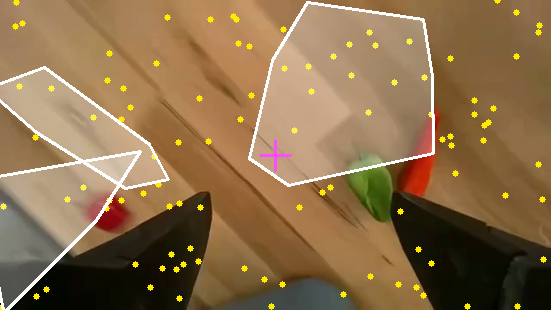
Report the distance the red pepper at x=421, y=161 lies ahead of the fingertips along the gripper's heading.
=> Something like 54 millimetres.
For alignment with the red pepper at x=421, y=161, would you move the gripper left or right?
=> Right, I think.
